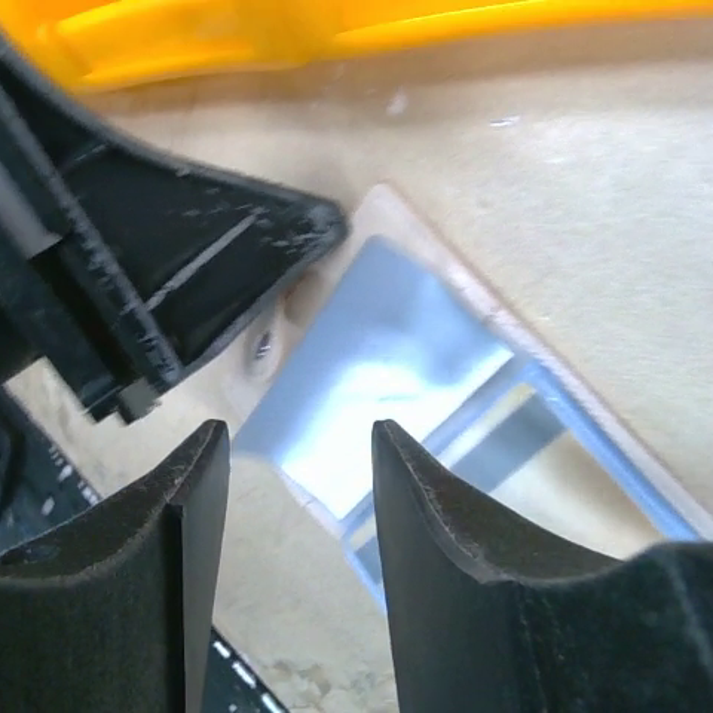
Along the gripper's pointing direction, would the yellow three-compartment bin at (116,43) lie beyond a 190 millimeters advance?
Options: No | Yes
No
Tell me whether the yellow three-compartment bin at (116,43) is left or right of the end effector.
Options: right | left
left
